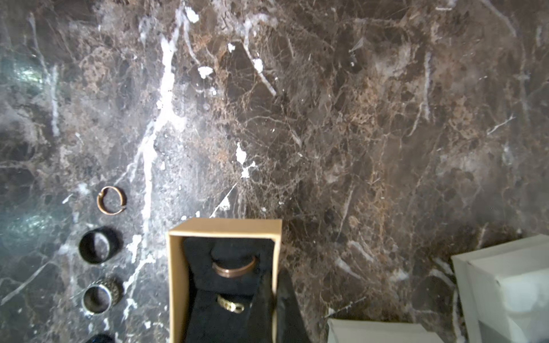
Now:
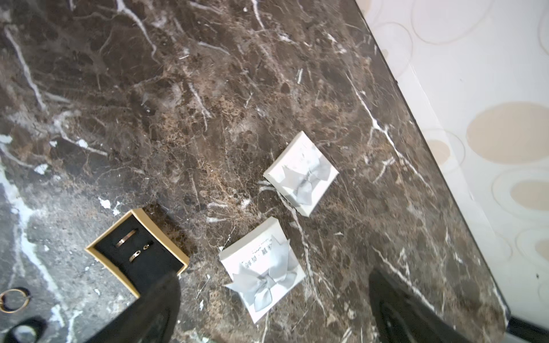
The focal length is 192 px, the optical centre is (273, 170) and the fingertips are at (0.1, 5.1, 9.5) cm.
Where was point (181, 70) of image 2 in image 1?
[428, 27]
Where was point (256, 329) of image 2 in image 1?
out of view
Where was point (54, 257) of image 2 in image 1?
[163, 182]
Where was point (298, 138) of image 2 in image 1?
out of view
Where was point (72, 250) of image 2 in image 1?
[182, 186]
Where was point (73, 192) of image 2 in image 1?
[218, 119]
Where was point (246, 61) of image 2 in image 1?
[536, 60]
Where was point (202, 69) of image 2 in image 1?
[458, 40]
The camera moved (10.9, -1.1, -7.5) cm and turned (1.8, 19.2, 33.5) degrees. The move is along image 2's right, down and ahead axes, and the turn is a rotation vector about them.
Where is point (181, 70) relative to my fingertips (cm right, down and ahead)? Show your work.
Match in image 1: (428, 27)
Lens distortion: small
Corrected for the turn = (428, 27) rotated by (-1.8, -19.2, -33.5) degrees = (260, 15)
Parallax in x = 260 - 181 = 79 px
Pixels from centre = 260 - 273 = -13 px
Depth = (focal length * move right - pixels from centre * move ahead) / parallax = (192 * 10.9 - (-13) * (-7.5)) / 79 = (2092.8 - 97.5) / 79 = 1995.3 / 79 = 25.3 cm
Right of the camera: about -12.1 cm
Down from the camera: about -12.3 cm
Offset = (right, down, depth) - fingertips = (-12.1, -12.3, 25.3) - (0.1, 5.1, 9.5) = (-12.2, -17.4, 15.8) cm
If I closed now, would that point be between the fingertips? no
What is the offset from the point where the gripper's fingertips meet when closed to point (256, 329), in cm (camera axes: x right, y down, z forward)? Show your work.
Match in image 1: out of view, so can't triangulate
Estimated depth: about 23.8 cm
Right of the camera: about -2.1 cm
Down from the camera: about 18.4 cm
Offset = (right, down, depth) - fingertips = (-2.1, 18.4, 23.8) - (0.1, 5.1, 9.5) = (-2.2, 13.3, 14.3) cm
If I closed now, would that point be between the fingertips? no
